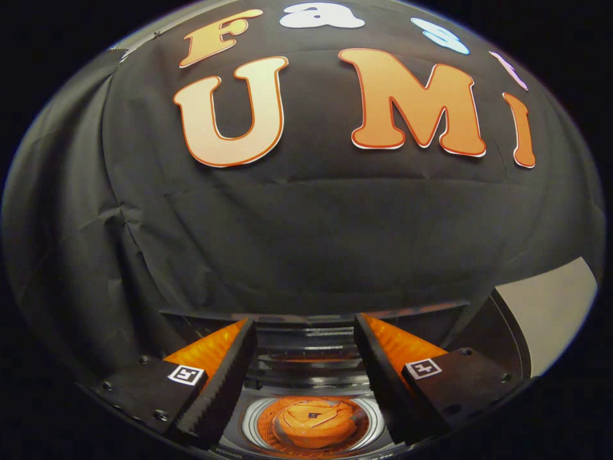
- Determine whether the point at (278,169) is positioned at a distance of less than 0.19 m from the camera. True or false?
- false
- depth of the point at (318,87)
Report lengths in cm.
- It's roughly 34 cm from the lens.
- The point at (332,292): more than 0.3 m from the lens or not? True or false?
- true
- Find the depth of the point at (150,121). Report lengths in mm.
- Maybe 404 mm.
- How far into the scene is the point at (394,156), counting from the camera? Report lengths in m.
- Roughly 0.39 m.
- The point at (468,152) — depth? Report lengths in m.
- The depth is 0.35 m.
